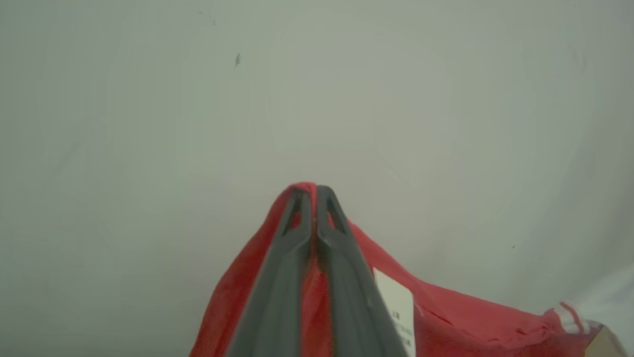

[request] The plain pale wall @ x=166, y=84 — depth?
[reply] The distance between the lens and the plain pale wall @ x=166, y=84 is 221 millimetres.
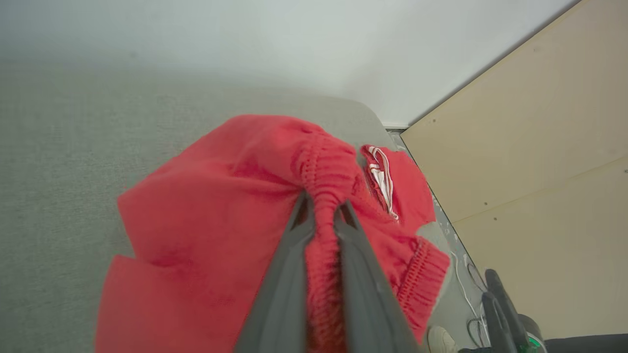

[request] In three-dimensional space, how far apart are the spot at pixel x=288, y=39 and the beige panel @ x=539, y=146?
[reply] Going straight from the spot at pixel x=288, y=39 to the beige panel @ x=539, y=146 covers 1111 millimetres.
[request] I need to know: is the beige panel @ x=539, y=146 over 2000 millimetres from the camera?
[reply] No.
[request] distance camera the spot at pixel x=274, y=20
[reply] In camera coordinates, the spot at pixel x=274, y=20 has a depth of 483 millimetres.
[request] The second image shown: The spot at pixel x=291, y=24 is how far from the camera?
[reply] The depth of the spot at pixel x=291, y=24 is 510 millimetres.
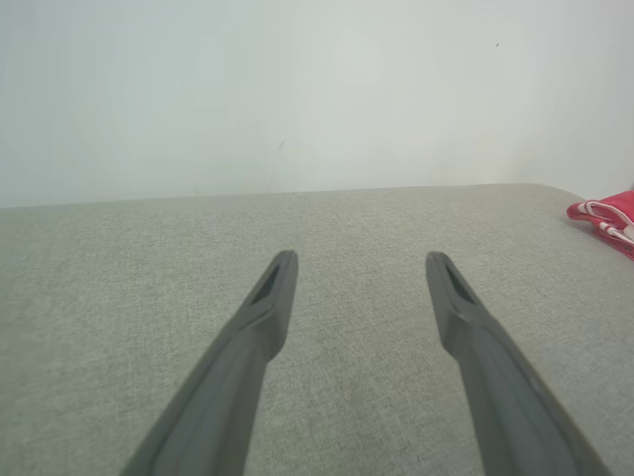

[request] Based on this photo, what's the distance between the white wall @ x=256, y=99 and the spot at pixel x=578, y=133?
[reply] distance from the white wall @ x=256, y=99 to the spot at pixel x=578, y=133 is roughly 812 millimetres
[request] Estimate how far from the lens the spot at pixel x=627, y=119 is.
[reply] The estimated depth of the spot at pixel x=627, y=119 from the camera is 790 millimetres.
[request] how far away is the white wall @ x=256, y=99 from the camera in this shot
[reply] The estimated depth of the white wall @ x=256, y=99 from the camera is 472 millimetres.
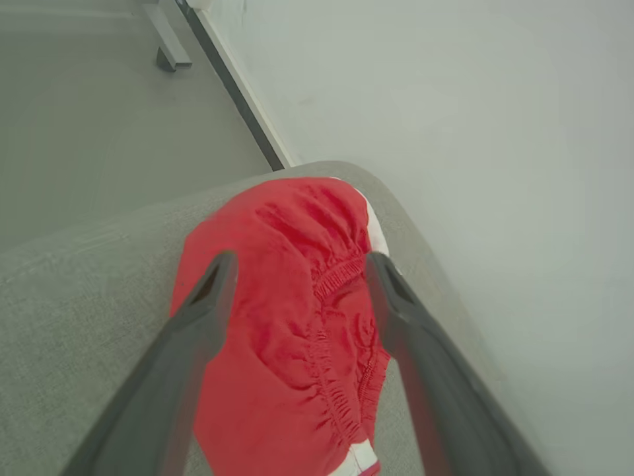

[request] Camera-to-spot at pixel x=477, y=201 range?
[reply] The image puts the spot at pixel x=477, y=201 at a depth of 528 millimetres.
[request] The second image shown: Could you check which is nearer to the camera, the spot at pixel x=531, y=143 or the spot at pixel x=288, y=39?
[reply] Of the spot at pixel x=531, y=143 and the spot at pixel x=288, y=39, nearest the camera position is the spot at pixel x=288, y=39.
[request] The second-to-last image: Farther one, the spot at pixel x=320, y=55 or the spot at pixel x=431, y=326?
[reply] Comparing the spot at pixel x=320, y=55 with the spot at pixel x=431, y=326, the object at greater depth is the spot at pixel x=320, y=55.
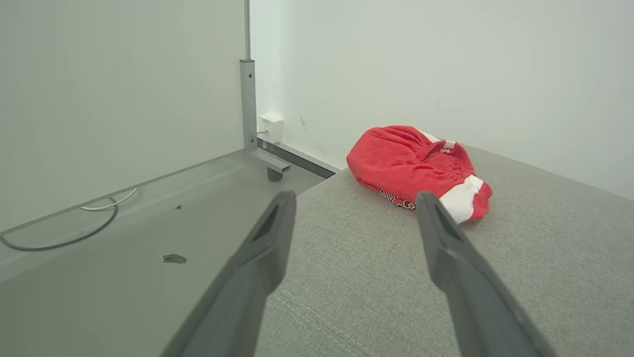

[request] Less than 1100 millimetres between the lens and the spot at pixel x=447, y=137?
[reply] Yes.
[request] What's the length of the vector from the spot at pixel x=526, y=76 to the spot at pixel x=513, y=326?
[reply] The spot at pixel x=513, y=326 lies at a distance from the spot at pixel x=526, y=76 of about 758 millimetres.
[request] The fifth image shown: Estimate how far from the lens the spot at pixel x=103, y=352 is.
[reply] From where the picture was taken, the spot at pixel x=103, y=352 is about 477 millimetres away.
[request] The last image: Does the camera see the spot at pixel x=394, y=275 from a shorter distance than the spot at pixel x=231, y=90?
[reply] Yes.
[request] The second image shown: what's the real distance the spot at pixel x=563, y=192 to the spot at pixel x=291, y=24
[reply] The segment joining the spot at pixel x=563, y=192 and the spot at pixel x=291, y=24 has a length of 1141 millimetres.
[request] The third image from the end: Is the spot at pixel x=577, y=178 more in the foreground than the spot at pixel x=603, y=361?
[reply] No.
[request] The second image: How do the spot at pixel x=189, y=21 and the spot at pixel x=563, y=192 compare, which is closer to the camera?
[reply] Comparing how far the spot at pixel x=189, y=21 and the spot at pixel x=563, y=192 are from the camera, the nearer is the spot at pixel x=189, y=21.
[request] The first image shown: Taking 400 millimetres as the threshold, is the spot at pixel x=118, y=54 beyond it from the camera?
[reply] No.
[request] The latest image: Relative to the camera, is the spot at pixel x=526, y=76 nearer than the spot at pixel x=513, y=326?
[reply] No.
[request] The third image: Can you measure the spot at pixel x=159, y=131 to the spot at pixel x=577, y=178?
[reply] The estimated distance from the spot at pixel x=577, y=178 to the spot at pixel x=159, y=131 is 1041 millimetres.
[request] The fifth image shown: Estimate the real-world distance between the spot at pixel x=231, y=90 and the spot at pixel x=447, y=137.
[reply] A string stretched from the spot at pixel x=231, y=90 to the spot at pixel x=447, y=137 would measure 646 millimetres.
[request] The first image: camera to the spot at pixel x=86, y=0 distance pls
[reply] The range from the camera to the spot at pixel x=86, y=0 is 184 millimetres.
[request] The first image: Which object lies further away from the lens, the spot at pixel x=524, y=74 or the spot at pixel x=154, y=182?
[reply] Of the spot at pixel x=524, y=74 and the spot at pixel x=154, y=182, the one sitting further away is the spot at pixel x=524, y=74.
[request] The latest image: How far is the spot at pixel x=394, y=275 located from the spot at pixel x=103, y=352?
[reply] distance from the spot at pixel x=394, y=275 to the spot at pixel x=103, y=352 is roughly 496 millimetres
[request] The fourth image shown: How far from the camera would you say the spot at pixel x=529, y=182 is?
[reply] The spot at pixel x=529, y=182 is at a depth of 482 millimetres.
